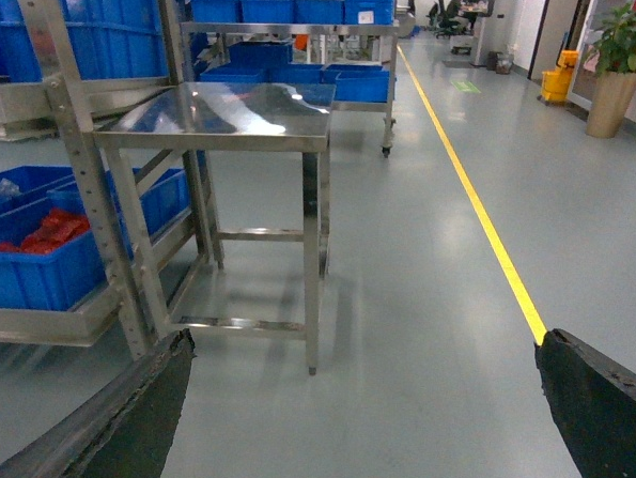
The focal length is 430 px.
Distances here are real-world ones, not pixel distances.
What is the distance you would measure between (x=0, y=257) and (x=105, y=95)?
1.520 feet

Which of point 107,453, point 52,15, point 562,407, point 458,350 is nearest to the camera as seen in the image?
point 107,453

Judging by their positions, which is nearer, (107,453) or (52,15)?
(107,453)

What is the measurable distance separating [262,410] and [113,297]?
1.736ft

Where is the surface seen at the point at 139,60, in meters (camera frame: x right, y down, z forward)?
(-0.570, -0.570, 1.377)

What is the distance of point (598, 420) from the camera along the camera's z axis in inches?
3.16

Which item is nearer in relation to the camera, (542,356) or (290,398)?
(542,356)

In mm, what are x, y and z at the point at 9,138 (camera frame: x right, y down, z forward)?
(-598, -195, 835)

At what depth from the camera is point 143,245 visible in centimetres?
116.0

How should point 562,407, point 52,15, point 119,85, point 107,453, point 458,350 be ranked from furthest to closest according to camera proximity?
point 458,350 > point 119,85 > point 52,15 > point 562,407 > point 107,453

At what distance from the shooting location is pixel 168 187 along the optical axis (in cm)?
171.2

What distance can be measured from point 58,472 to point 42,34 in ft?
3.400

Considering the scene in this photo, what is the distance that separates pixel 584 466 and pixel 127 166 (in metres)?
1.111

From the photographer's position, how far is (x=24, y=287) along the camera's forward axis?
1.068 m

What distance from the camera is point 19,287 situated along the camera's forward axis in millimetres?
1069

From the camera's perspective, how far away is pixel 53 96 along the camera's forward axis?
2.990 feet

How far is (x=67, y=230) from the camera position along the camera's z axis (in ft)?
4.463

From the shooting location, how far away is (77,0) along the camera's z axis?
1.163 metres

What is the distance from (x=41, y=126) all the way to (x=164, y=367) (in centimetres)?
102.7

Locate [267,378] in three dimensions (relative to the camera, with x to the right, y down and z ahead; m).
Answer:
(-0.160, 0.443, 1.355)

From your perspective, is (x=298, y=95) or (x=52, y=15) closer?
(x=52, y=15)

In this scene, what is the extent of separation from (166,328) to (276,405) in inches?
16.08

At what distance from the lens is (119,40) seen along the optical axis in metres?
1.267
